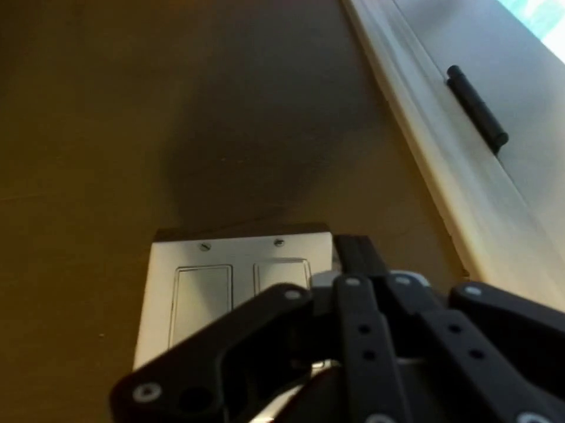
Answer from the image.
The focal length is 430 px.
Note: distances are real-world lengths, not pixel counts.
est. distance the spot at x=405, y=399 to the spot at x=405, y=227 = 22.0 cm
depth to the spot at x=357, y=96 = 39.4 cm
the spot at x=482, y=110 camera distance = 35.3 cm
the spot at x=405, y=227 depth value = 28.6 cm
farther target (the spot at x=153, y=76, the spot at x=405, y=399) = the spot at x=153, y=76
